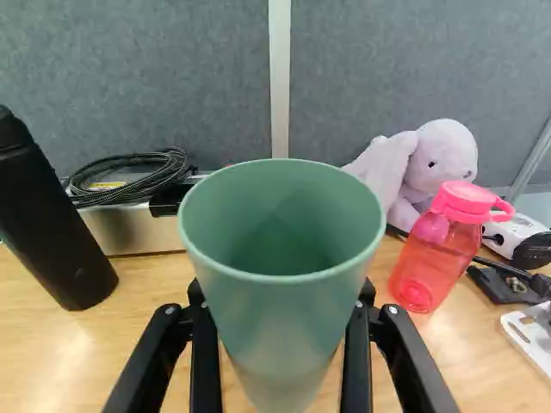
How far apart, point to point, are the long metal box at (142, 227) and the black bottle at (52, 224)?
=> About 113 mm apart.
quick q: the long metal box at (142, 227) under 500 mm from the cam?
=> Yes.
Is it the spot at (505, 243) or the spot at (492, 73) that's farther from the camera?
=> The spot at (492, 73) lies farther out.
Which is more close to camera, the spot at (508, 345) or the spot at (312, 385)?
=> The spot at (312, 385) is closer.
Which has more distance from the camera: the black bottle at (52, 224) or the spot at (399, 205)?
=> The farther one is the spot at (399, 205).
In this picture, how far from the camera is the spot at (212, 120)?
=> The camera is 465 mm from the spot at (212, 120).
